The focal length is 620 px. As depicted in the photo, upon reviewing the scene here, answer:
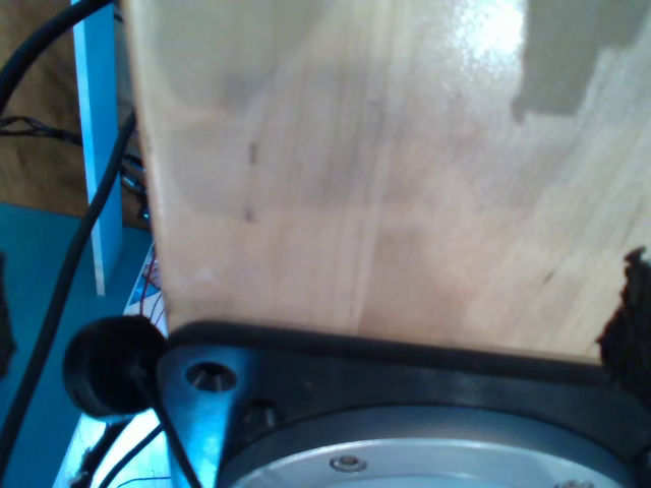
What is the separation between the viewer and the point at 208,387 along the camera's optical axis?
0.489 feet

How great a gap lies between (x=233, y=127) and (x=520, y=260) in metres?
0.06

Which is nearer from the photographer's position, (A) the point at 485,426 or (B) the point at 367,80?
(B) the point at 367,80

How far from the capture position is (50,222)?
3.935 ft

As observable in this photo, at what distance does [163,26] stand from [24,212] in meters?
1.24

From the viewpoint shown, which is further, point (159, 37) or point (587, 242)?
point (587, 242)

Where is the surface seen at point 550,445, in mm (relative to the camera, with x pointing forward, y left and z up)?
(138, -50, -44)

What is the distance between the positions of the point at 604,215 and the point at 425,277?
3.5cm

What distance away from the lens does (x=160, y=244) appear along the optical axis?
0.12 m

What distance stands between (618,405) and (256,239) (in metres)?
0.09

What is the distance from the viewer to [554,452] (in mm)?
138

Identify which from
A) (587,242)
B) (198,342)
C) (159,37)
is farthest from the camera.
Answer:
(198,342)

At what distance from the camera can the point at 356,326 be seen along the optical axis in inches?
5.42

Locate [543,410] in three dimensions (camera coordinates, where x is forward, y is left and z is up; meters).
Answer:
(0.144, -0.051, -0.037)

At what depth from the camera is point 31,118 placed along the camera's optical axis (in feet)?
3.53

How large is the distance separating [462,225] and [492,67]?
3.1 centimetres

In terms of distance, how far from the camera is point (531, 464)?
5.54 inches

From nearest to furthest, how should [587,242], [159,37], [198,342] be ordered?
[159,37]
[587,242]
[198,342]

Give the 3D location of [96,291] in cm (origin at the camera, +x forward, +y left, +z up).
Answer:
(102.7, 37.4, -7.1)

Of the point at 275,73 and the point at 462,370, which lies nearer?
the point at 275,73

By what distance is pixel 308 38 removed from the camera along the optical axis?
0.09 meters

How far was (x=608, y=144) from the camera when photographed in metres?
0.10
